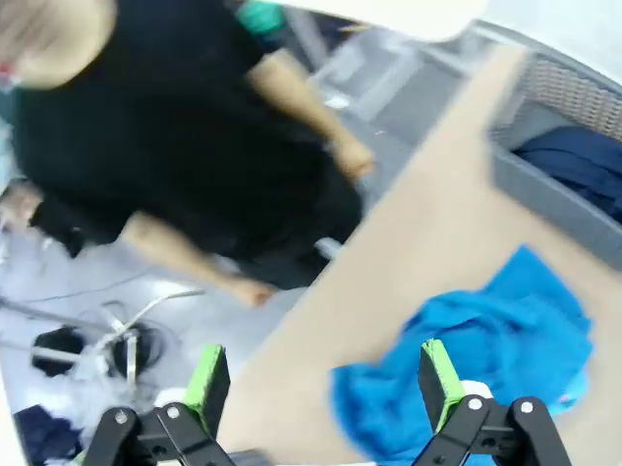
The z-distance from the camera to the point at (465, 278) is 49.8 centimetres.
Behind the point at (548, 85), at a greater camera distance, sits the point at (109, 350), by 145.6 centimetres.
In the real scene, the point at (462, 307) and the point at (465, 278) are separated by 9.0 centimetres, point to point.
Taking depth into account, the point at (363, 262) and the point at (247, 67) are 35.8 centimetres apart.
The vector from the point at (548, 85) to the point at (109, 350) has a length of 242.4 centimetres.
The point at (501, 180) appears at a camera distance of 47.3 centimetres.
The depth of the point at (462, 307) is 42.1 centimetres.
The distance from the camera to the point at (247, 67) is 49.8 centimetres.
